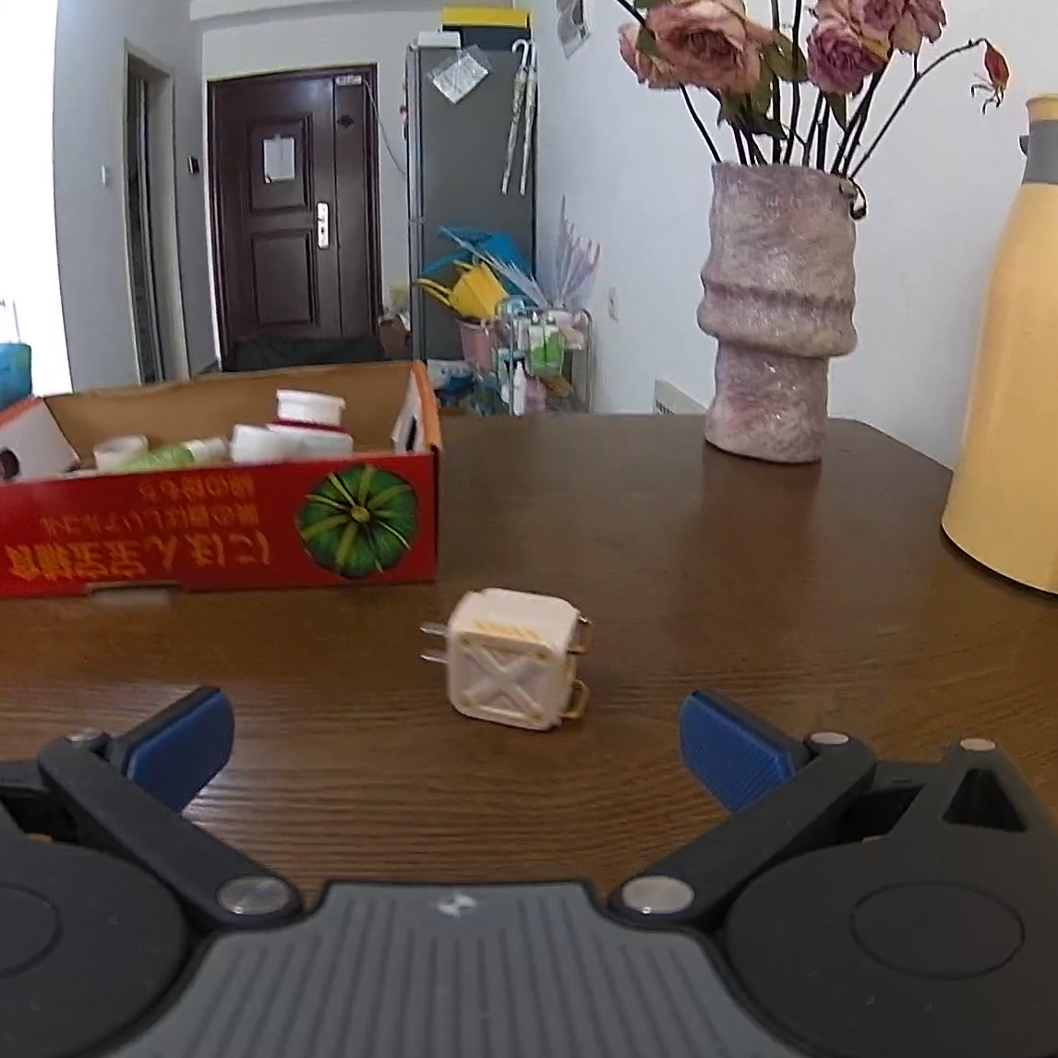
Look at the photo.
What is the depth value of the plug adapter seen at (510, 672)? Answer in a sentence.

Measured from the camera, the plug adapter seen at (510, 672) is 24.0 cm away.

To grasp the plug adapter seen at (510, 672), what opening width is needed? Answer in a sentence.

The plug adapter seen at (510, 672) is roughly 5.2 cm across.

